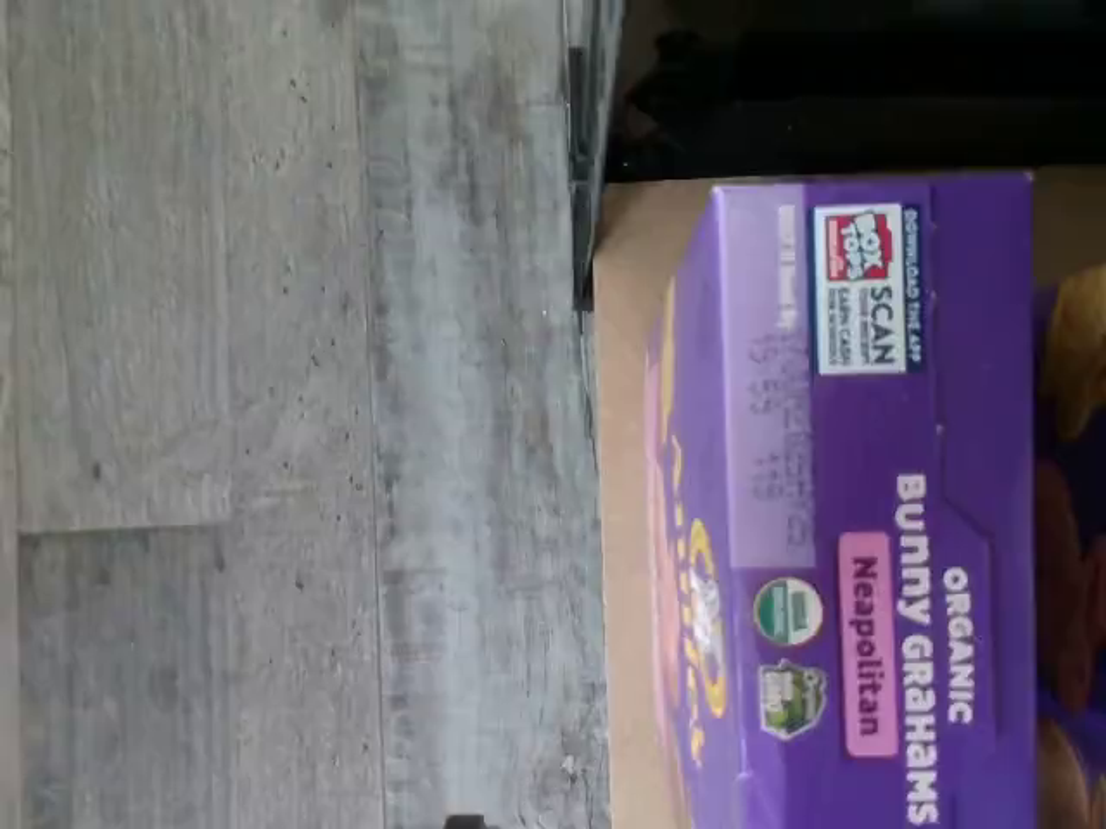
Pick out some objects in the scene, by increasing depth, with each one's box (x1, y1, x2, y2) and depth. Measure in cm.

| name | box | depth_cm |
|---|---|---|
| cardboard box | [596, 171, 1106, 829] | 15.1 |
| purple snack box | [645, 174, 1037, 829] | 15.1 |

